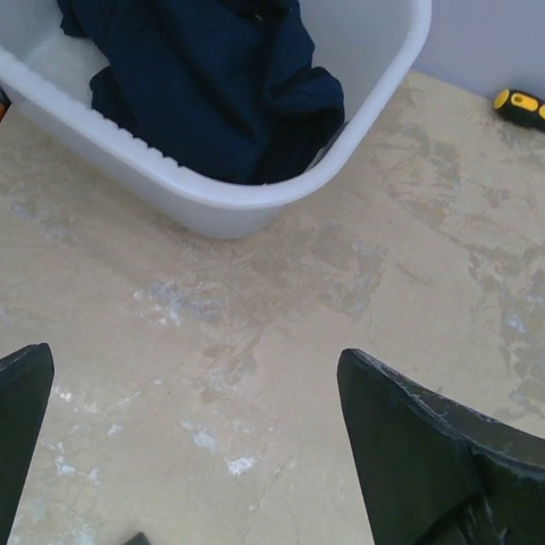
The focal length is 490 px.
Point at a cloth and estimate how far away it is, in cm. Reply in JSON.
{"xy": [210, 85], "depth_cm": 40.7}
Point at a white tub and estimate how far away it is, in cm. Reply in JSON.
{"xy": [367, 33], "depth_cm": 42.2}
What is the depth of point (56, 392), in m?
0.407
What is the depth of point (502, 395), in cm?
44.7
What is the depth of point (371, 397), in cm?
11.6
